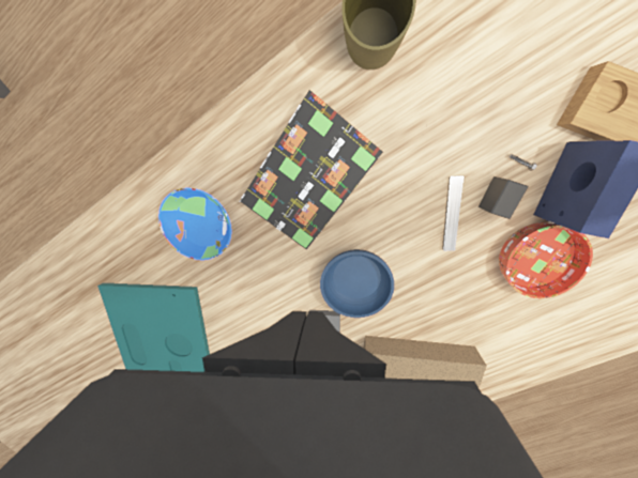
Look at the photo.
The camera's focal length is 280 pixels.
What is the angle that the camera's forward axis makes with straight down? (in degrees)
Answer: 19°
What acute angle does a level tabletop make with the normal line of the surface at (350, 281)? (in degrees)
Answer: 90°
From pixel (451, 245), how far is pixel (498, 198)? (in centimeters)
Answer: 8.9cm
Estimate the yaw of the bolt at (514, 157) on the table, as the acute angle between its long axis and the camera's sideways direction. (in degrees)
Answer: 23°
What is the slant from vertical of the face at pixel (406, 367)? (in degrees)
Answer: 90°
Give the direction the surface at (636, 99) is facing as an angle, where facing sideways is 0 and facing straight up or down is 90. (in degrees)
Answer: 90°
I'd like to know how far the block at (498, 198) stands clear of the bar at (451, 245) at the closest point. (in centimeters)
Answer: 2.6cm
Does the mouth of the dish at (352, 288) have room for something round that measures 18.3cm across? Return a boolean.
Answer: false
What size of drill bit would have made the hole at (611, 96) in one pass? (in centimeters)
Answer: 3.3cm
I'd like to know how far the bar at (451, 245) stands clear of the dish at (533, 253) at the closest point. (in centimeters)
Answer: 6.6cm
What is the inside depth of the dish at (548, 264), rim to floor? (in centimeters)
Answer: 2.6cm
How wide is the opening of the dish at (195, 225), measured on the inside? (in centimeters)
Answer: 10.5cm
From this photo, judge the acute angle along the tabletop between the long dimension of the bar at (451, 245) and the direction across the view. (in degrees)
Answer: 86°
